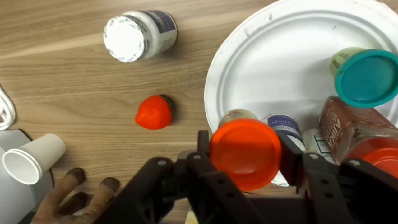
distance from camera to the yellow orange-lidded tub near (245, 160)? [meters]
0.152
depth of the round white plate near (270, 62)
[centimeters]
25.6
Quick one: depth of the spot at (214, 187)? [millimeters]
92
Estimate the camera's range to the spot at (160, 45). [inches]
8.8
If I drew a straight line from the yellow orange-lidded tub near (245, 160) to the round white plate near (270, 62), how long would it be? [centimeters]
14.5
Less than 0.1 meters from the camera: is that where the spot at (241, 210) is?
yes
